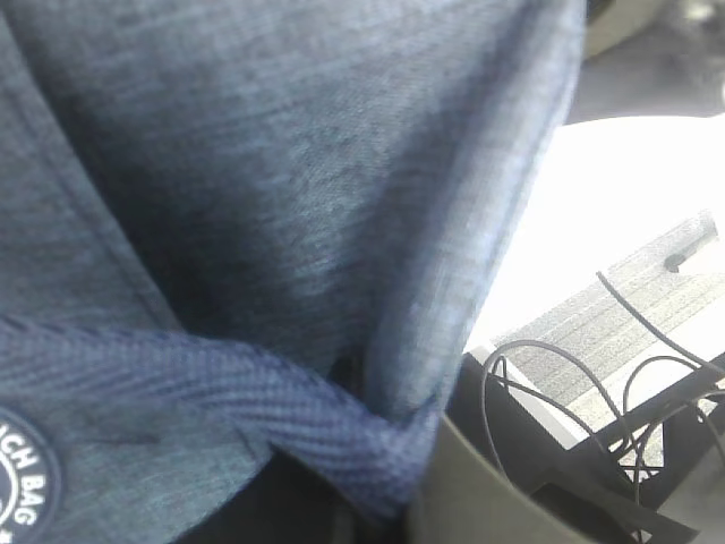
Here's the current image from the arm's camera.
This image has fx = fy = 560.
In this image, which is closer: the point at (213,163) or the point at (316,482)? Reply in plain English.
The point at (316,482), it seems.
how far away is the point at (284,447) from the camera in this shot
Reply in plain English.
That's 3.2 inches.
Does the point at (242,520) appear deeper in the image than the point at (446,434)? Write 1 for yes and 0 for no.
0
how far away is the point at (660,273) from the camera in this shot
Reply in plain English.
62.0 inches.
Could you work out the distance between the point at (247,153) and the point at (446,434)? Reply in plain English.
My estimate is 2.3 inches.
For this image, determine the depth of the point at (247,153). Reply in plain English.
It's 4.0 inches away.
